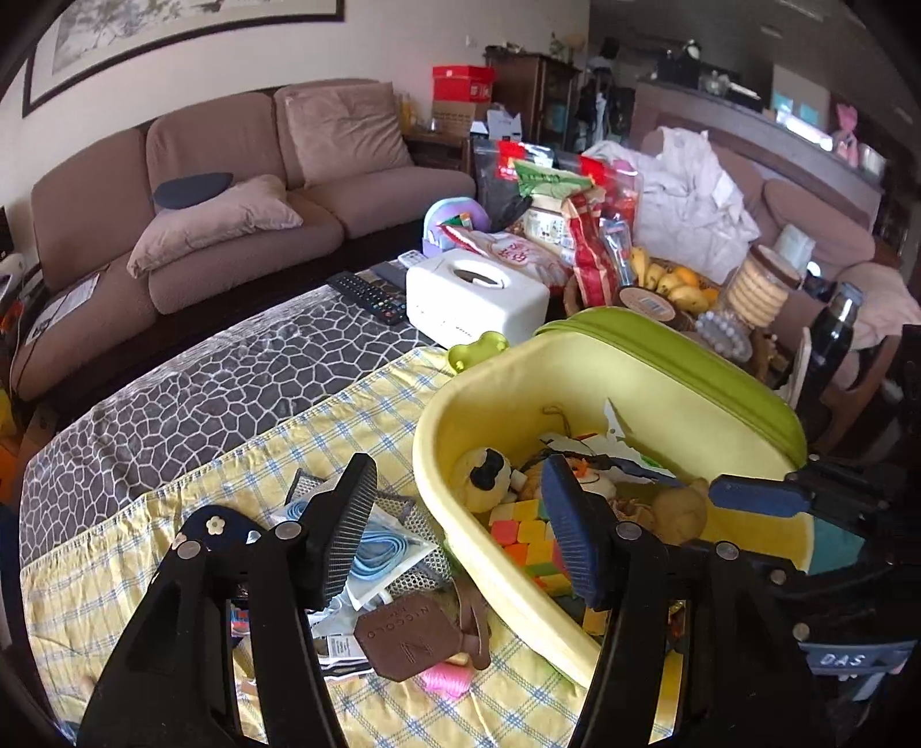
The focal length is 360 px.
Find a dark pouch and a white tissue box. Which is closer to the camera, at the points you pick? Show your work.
Dark pouch: at (213, 526), depth ≈ 25.1 cm
White tissue box: at (478, 296), depth ≈ 40.0 cm
Depths: 25.1 < 40.0
Answer: dark pouch
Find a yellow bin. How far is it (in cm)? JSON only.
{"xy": [438, 489], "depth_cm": 16.0}
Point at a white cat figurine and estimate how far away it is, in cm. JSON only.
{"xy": [484, 480], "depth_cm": 22.6}
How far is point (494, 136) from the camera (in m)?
1.609
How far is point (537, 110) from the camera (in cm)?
177.8
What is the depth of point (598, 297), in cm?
46.7
